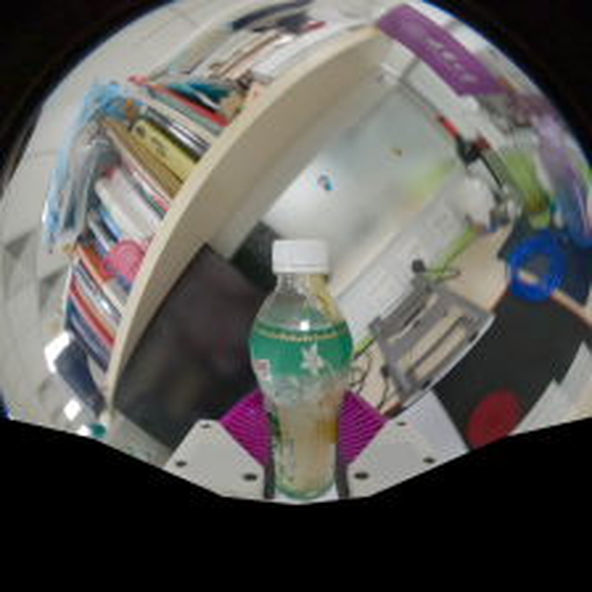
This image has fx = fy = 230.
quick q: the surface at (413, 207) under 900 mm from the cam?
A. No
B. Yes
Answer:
B
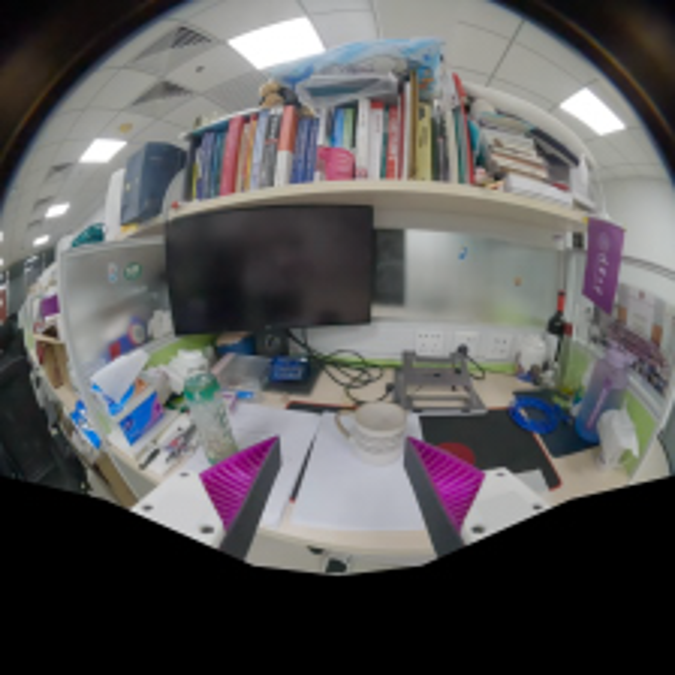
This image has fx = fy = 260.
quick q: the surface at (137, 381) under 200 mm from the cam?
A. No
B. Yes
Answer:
A
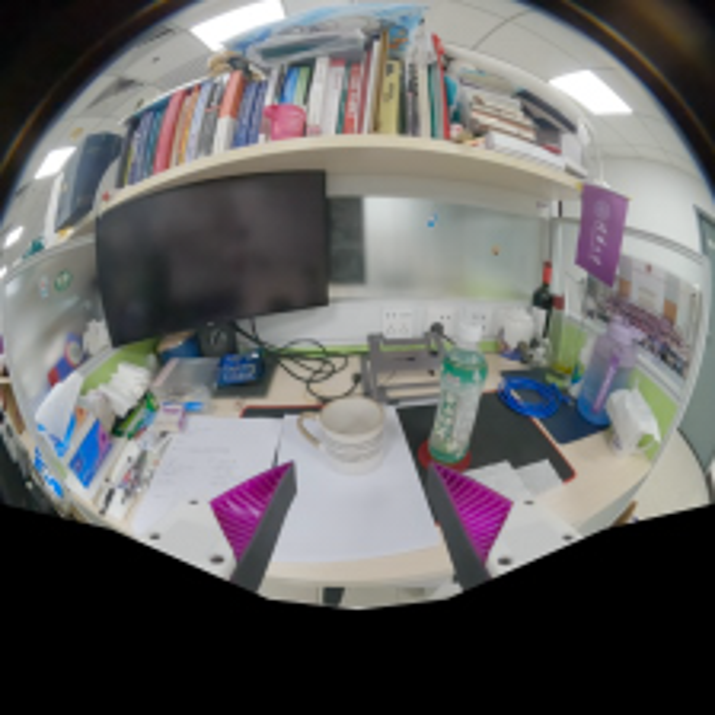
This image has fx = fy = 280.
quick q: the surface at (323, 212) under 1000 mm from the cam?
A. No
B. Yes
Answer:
B
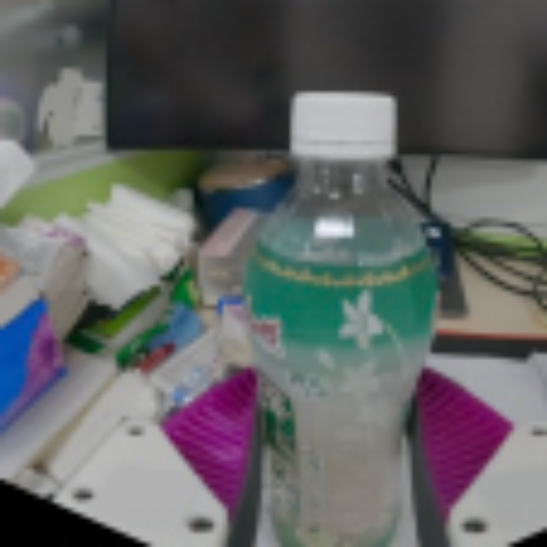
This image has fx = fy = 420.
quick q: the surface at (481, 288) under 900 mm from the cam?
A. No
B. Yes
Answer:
B
